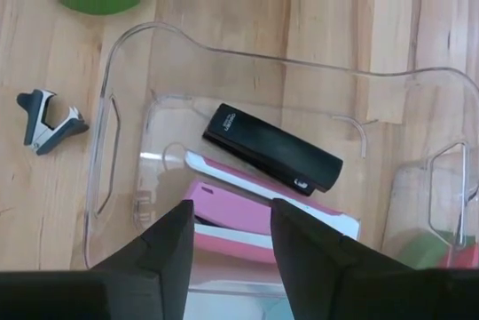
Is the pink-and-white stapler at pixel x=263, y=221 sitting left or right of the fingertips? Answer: right
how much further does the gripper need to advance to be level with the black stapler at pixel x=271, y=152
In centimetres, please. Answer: 13.1
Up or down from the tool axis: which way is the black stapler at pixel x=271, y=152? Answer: down
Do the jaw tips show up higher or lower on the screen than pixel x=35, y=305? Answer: higher
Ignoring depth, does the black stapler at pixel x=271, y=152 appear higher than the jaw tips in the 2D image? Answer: yes
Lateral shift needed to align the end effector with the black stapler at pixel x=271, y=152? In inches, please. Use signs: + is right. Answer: 1.7
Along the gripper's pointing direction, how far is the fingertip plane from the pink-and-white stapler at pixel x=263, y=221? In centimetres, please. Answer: 11.8
